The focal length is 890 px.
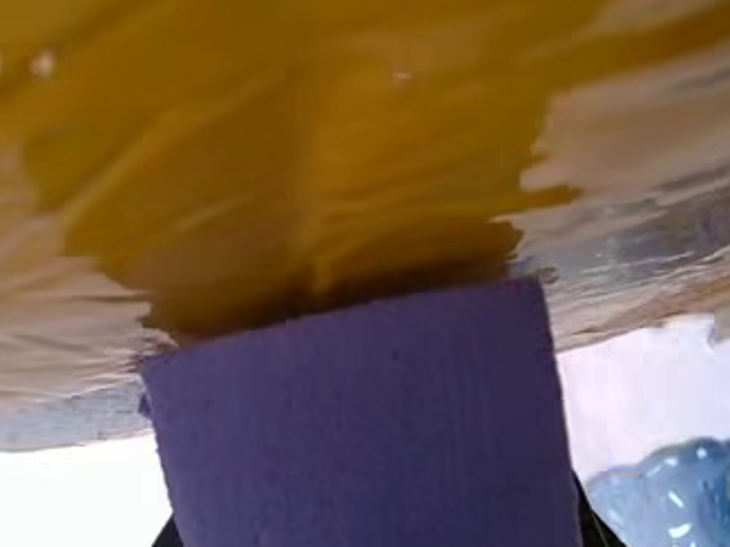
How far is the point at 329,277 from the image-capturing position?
6.0 cm

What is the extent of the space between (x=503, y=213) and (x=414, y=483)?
0.72 inches

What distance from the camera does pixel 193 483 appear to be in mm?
59

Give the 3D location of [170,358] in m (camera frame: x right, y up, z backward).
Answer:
(-0.013, -0.006, -0.059)

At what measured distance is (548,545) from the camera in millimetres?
60

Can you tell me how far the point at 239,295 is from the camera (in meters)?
0.061

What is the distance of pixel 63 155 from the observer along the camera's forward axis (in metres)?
0.043

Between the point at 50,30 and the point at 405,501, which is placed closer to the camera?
the point at 50,30

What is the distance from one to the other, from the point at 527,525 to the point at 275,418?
0.060 ft

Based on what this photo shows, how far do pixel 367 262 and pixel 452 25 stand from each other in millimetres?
22

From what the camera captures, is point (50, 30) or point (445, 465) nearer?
point (50, 30)

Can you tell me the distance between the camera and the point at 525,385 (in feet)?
0.192

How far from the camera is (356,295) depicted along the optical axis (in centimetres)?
6.5

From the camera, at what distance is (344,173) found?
5.1 cm

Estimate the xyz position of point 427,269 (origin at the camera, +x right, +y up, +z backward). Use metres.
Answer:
(0.004, 0.000, -0.063)

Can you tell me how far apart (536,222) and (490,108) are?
0.015 m

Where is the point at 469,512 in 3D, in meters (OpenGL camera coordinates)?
(0.007, -0.016, -0.058)

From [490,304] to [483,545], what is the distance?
16 mm

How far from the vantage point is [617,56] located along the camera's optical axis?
0.046 m
